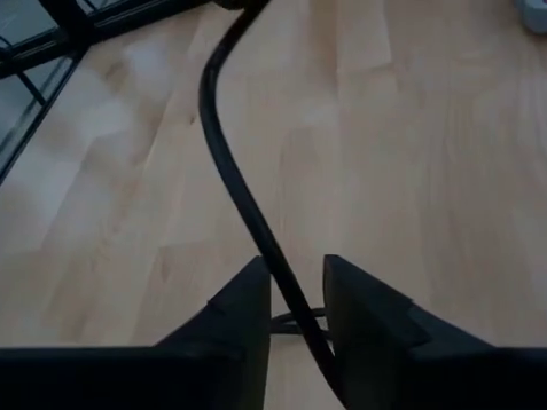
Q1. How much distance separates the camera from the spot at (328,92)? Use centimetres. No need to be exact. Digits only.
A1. 30

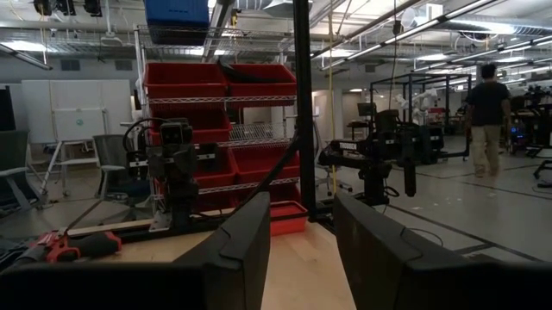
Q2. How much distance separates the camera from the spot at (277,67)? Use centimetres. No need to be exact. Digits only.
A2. 218

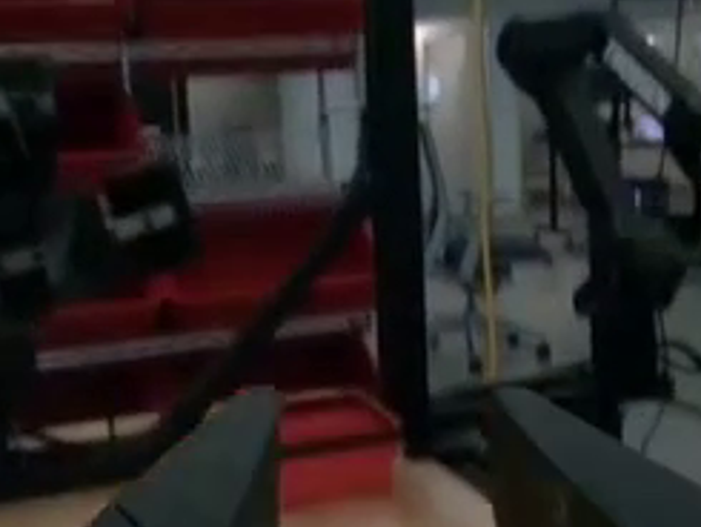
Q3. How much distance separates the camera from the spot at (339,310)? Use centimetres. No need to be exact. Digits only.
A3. 226

